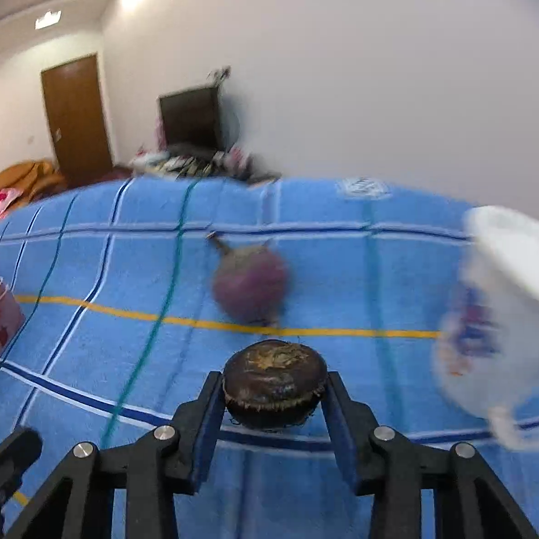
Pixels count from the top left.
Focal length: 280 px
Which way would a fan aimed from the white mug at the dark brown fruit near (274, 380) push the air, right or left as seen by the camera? left
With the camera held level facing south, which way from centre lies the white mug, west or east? west
